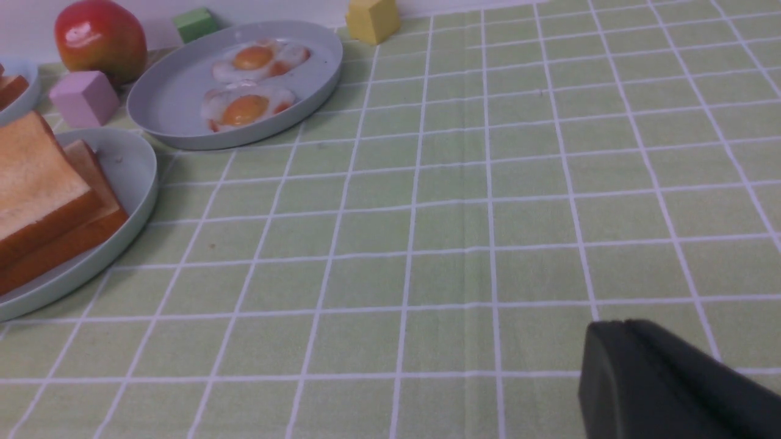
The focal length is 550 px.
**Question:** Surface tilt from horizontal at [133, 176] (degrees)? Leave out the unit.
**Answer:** 11

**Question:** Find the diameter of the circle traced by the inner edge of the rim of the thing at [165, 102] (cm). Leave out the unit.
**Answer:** 17.9

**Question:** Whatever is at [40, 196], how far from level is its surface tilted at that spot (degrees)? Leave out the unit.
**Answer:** 7

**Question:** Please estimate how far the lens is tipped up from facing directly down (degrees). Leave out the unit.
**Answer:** 47

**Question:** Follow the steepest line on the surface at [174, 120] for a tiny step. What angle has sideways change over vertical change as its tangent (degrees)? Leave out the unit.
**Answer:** 86

